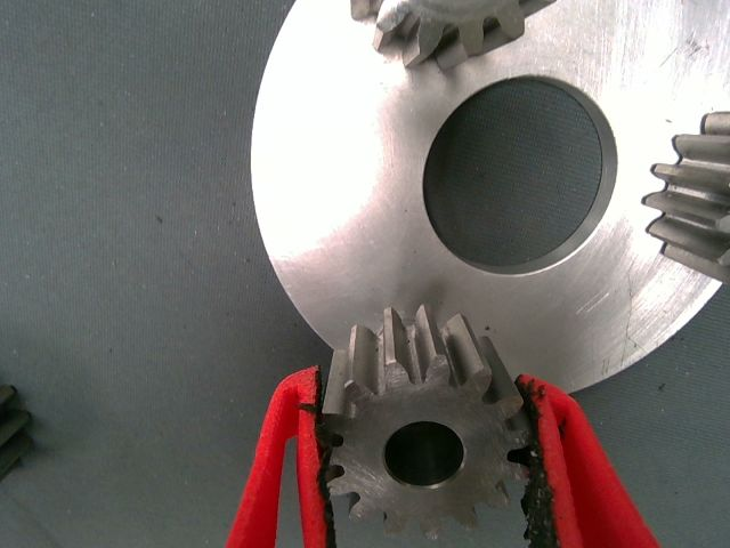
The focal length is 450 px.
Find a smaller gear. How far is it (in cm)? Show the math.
Pixel: (422, 451)
Edges: (325, 428), (522, 415)
Span in pixels = sqrt((522 - 325)^2 + (428 - 415)^2) = 197 px
True span ≈ 3.7 cm
Distance from the camera = focal length * true span / span in pixels = 450 * 3.7 / 197 = 8.5 cm
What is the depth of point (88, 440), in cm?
14.8
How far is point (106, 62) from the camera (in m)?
0.111
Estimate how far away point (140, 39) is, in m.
0.110
